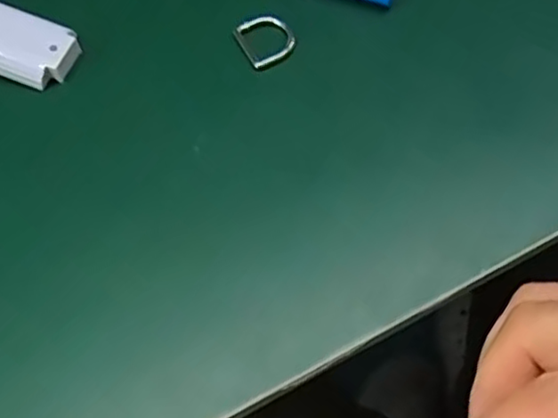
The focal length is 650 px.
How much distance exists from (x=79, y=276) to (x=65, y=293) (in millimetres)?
20

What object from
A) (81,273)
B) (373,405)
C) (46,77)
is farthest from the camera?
(373,405)

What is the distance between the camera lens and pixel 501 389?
0.229 m

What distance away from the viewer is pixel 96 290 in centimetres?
62.6

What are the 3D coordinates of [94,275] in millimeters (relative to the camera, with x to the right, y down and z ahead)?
(-174, 63, 622)

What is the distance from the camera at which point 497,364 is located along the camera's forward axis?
9.15 inches

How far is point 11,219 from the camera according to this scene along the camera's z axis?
22.69 inches

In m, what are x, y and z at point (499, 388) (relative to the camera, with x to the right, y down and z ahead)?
(0.078, 0.063, 0.230)

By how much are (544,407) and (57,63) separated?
297 mm

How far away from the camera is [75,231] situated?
0.599 m

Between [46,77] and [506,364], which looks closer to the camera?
[506,364]

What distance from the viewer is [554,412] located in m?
0.202

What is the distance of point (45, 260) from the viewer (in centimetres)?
60.2

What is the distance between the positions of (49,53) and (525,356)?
289 mm

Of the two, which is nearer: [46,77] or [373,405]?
[46,77]

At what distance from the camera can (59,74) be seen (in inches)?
14.42

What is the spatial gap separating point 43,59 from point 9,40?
0.022 m

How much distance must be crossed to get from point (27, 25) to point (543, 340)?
0.314 m

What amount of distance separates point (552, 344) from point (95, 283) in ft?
1.589

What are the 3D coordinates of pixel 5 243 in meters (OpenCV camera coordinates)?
(-0.243, 0.031, 0.585)

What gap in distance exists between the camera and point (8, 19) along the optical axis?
0.370m

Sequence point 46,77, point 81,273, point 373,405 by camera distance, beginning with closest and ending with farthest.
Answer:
point 46,77
point 81,273
point 373,405
